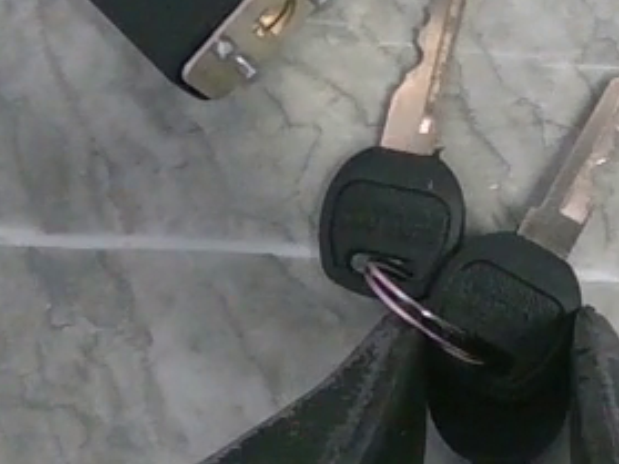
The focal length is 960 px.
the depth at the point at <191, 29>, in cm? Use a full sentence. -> The point at <191, 29> appears at a camera distance of 14.4 cm.
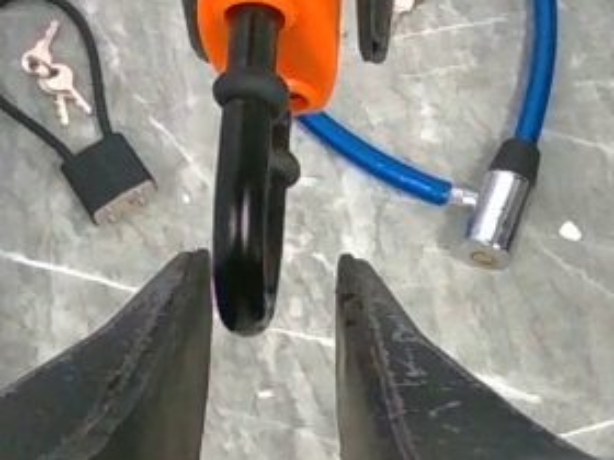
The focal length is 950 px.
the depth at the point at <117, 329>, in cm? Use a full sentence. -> The point at <117, 329> appears at a camera distance of 10.9 cm.
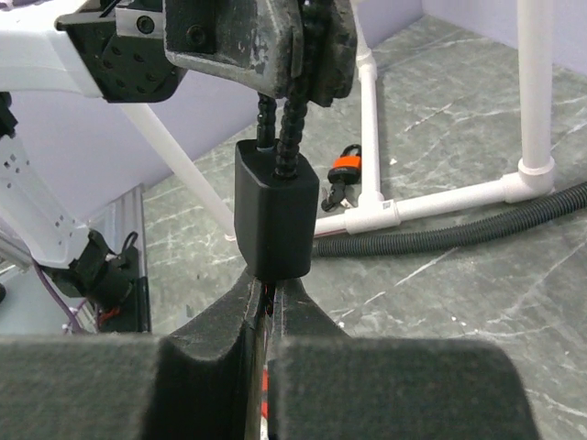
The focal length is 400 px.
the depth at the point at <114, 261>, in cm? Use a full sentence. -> The point at <114, 261> appears at a camera distance of 70.1 cm.
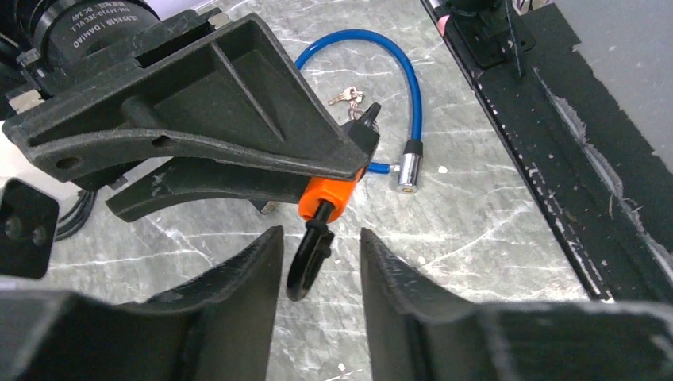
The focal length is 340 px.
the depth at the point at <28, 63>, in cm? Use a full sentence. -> The point at <28, 63> appears at a camera distance of 16.5 cm.
